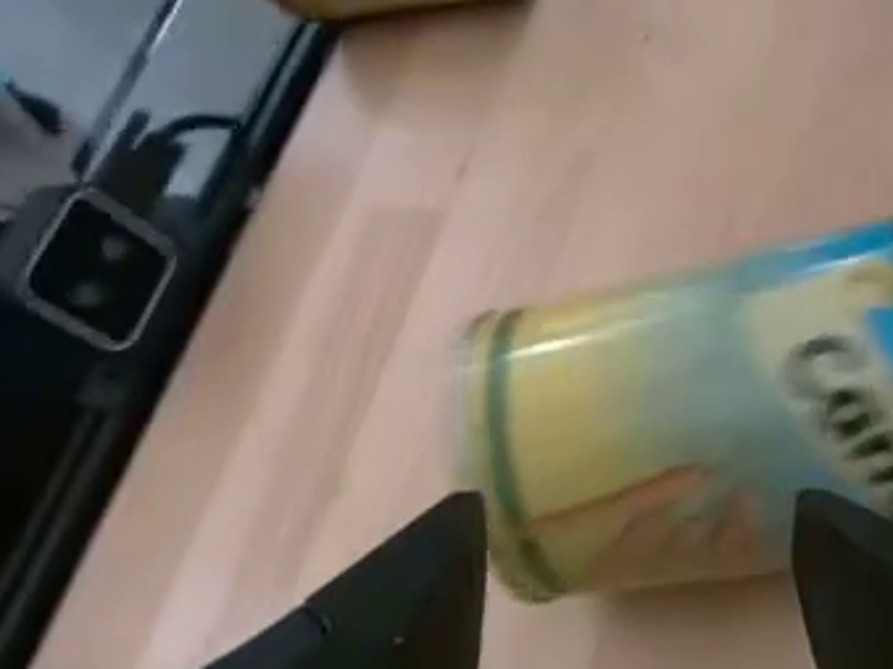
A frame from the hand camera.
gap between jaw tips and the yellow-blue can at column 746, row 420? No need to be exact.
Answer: It measures 0.05 meters.
